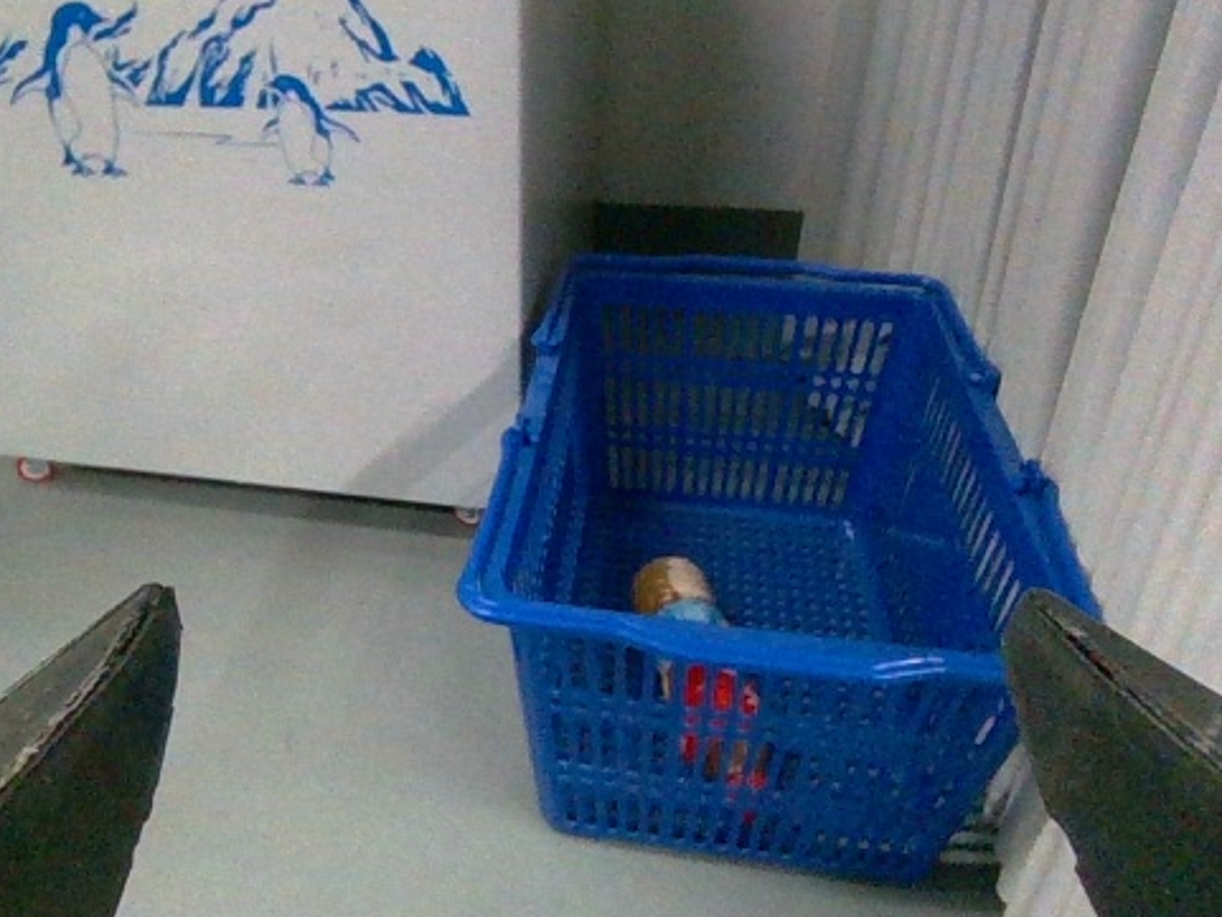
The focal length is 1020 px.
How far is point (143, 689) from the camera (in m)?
0.089
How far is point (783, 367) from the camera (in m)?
0.845
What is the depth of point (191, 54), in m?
0.679
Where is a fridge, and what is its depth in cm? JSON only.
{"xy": [232, 54], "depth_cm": 67.5}
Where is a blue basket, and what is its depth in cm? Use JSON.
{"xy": [786, 425], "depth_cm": 87.3}
